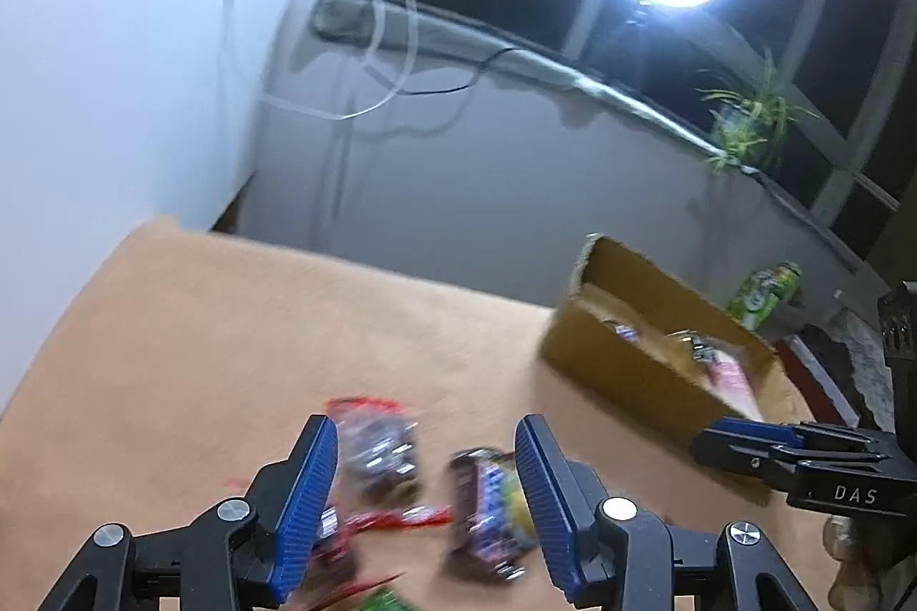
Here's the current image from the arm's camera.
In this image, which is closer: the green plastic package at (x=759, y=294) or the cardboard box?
The cardboard box.
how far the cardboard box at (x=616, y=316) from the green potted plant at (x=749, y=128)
About 55.6 cm.
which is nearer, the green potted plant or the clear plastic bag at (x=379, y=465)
The clear plastic bag.
